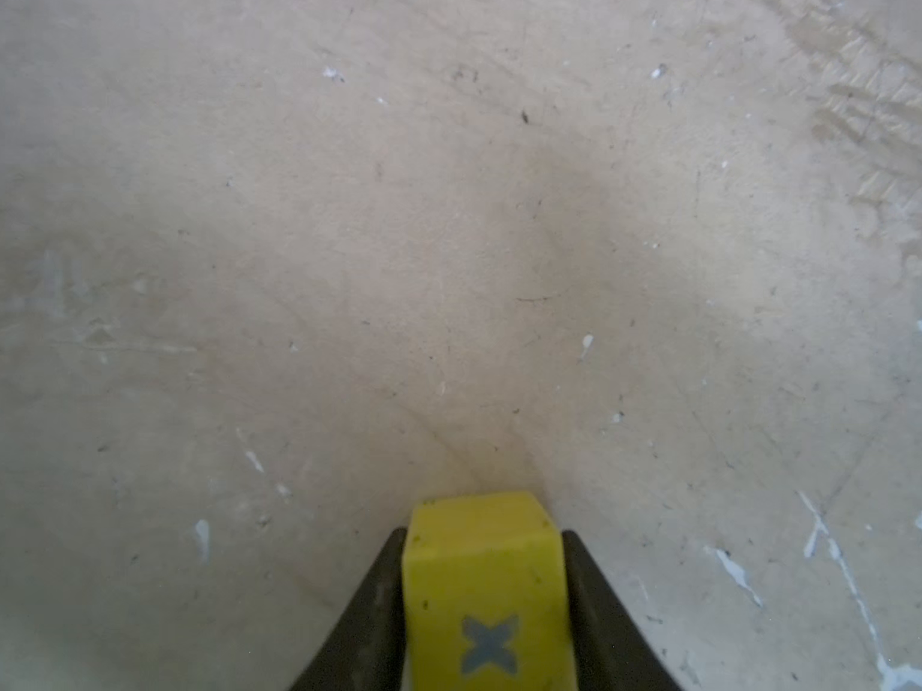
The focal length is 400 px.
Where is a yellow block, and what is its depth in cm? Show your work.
Location: (482, 562)
Edges: (405, 603), (566, 589)
Apparent size = √((566 - 405)² + (603 - 589)²) = 162 px
True size ≈ 2.9 cm
Depth = focal length · true size / apparent size = 400 · 2.9 / 162 = 7.2 cm
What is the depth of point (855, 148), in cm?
12.2
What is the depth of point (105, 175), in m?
0.100
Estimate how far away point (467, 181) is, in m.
0.109
